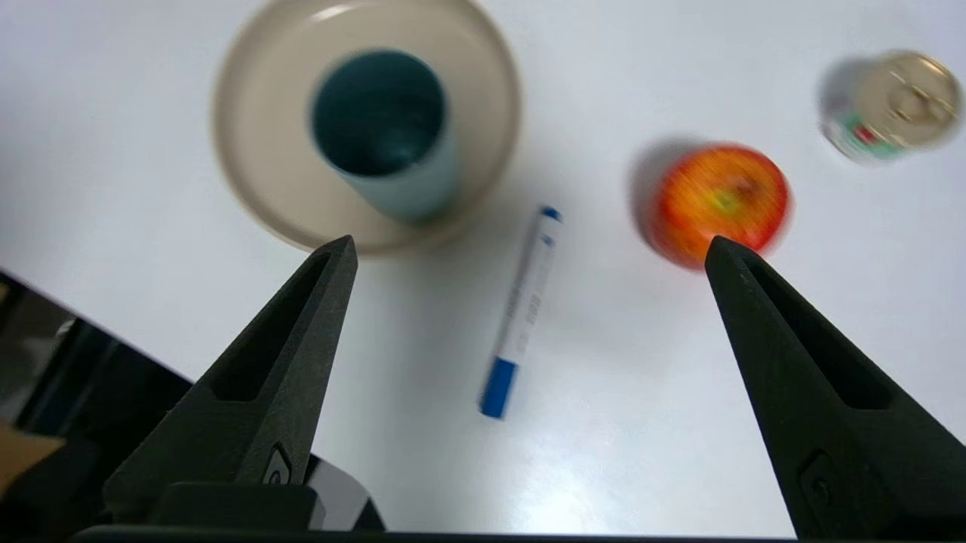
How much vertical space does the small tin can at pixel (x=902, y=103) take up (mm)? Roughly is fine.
39
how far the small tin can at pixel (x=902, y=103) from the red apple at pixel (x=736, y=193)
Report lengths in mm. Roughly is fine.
155
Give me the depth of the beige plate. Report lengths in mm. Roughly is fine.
362
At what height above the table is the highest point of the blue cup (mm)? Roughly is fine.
108
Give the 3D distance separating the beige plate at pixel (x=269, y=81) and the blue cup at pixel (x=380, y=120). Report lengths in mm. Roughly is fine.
112
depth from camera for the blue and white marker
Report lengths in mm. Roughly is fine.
335
